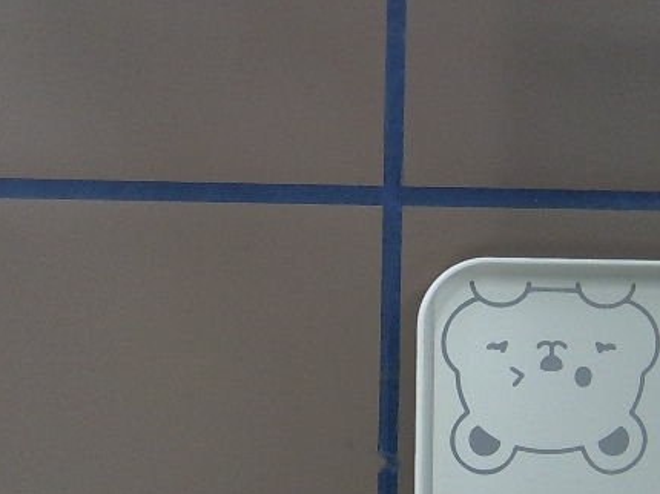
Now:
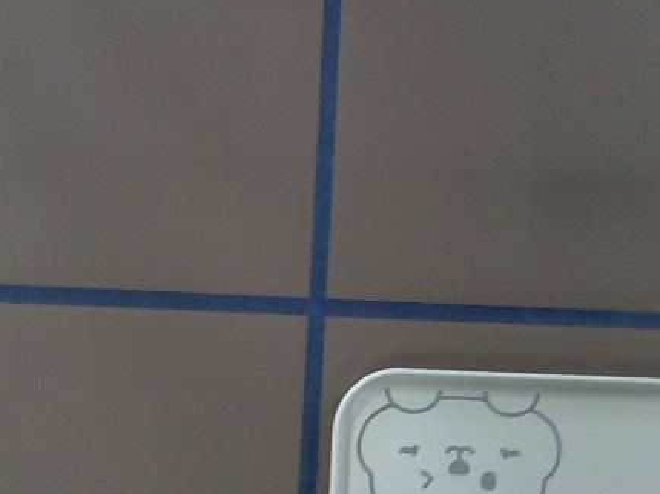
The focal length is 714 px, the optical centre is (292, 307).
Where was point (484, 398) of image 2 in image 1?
[576, 289]
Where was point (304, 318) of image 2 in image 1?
[379, 208]
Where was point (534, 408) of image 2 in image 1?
[630, 299]
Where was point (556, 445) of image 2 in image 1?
[654, 337]
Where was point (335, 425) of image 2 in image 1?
[419, 321]
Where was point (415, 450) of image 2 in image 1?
[504, 346]
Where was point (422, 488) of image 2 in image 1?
[513, 386]
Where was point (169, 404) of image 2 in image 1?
[240, 305]
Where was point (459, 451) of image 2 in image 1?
[551, 346]
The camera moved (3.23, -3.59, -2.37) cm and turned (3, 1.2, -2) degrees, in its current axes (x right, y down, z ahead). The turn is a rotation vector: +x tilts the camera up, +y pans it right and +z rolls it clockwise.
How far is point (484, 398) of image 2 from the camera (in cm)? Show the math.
Match in image 1: (576, 289)
Lens distortion: small
Corrected for the turn = (576, 289) rotated by (-3, -1.2, 2) degrees = (559, 336)
Disparity in x = 559 - 484 = 75 px
Pixels from centre = 559 - 292 = 267 px
Depth = (focal length * move right - pixels from centre * move ahead) / disparity = (714 * 3.23 - 267 * (-2.37)) / 75 = (2306.22 - (-632.79)) / 75 = 2939.01 / 75 = 39.2 cm
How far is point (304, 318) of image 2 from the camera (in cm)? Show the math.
Match in image 1: (379, 208)
Lens distortion: small
Corrected for the turn = (379, 208) rotated by (-3, -1.2, 2) degrees = (366, 249)
Disparity in y = 249 - 318 = -69 px
Pixels from centre = 249 - 307 = -58 px
Depth = (focal length * move down - pixels from centre * move ahead) / disparity = (714 * (-3.59) - (-58) * (-2.37)) / (-69) = (-2563.26 - 137.46) / (-69) = -2700.72 / (-69) = 39.1 cm
